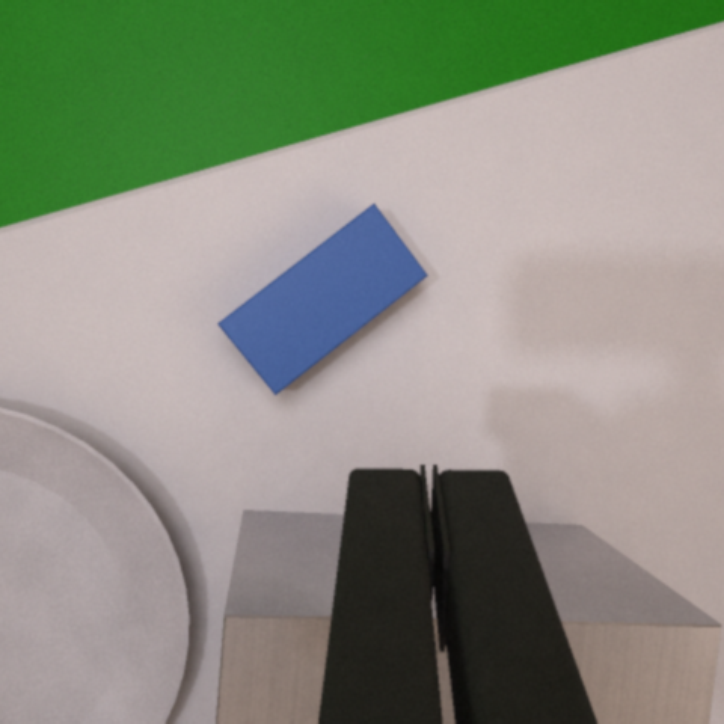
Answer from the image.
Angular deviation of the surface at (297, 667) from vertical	90°
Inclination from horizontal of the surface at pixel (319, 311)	0°
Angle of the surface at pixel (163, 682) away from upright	63°
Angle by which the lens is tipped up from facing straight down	8°
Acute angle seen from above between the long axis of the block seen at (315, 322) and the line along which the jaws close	39°
